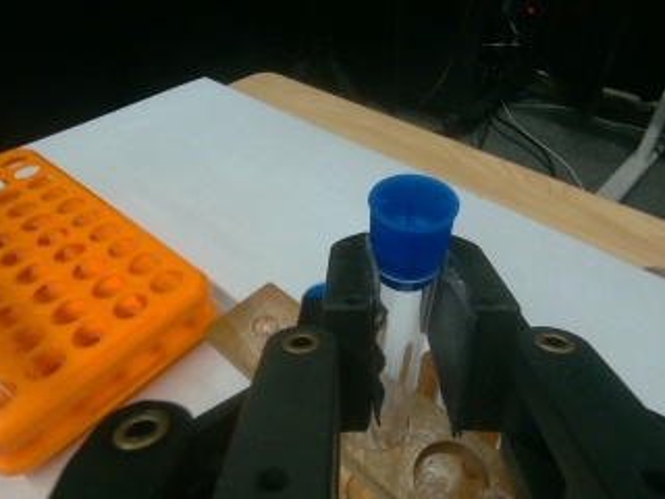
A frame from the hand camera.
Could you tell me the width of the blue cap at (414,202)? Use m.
roughly 0.013 m
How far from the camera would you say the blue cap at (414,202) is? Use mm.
roughly 73 mm
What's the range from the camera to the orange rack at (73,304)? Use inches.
roughly 9.5 in
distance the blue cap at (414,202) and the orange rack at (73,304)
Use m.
roughly 0.235 m
